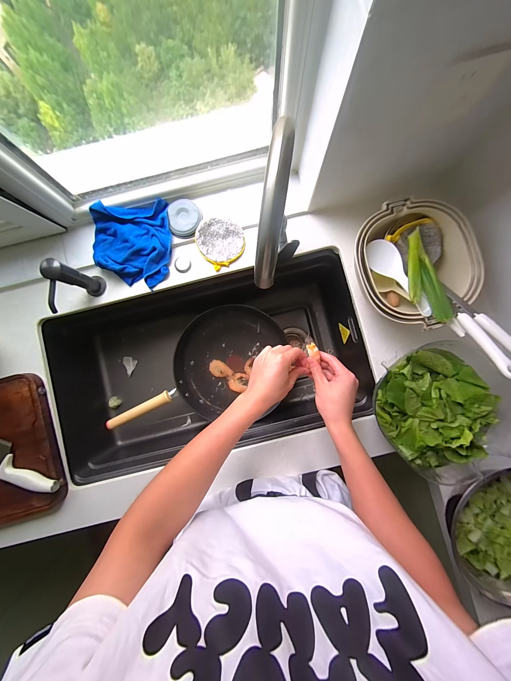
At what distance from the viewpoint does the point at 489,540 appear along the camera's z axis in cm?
48.8

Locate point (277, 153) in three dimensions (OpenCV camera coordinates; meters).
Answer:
(0.020, -0.170, 0.224)

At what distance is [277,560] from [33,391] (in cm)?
59.3

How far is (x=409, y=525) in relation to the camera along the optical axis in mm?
350

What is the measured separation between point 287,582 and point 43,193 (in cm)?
76.6

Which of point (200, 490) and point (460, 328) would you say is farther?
point (460, 328)

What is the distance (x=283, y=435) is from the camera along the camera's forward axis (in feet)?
1.825

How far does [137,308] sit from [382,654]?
852 millimetres

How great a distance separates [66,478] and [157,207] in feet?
2.105

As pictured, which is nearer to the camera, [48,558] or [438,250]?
[438,250]

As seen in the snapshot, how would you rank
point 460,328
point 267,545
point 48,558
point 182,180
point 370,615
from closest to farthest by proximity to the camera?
1. point 370,615
2. point 267,545
3. point 460,328
4. point 182,180
5. point 48,558

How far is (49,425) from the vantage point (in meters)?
0.551

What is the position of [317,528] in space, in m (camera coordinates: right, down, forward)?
(0.085, 0.257, 0.338)

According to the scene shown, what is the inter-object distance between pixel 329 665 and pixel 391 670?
0.048 meters

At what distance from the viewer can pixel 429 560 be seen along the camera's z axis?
324mm

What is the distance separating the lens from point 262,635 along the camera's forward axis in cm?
22.1

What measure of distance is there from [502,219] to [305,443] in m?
0.595

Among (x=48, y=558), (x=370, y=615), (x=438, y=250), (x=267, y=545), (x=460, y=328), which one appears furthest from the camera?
(x=48, y=558)

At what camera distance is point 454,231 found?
47.2cm

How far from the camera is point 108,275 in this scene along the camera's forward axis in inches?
22.20

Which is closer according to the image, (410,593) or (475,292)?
(410,593)

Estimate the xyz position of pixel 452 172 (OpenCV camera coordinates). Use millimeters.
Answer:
(431, -367, 540)

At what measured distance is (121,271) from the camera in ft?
1.783
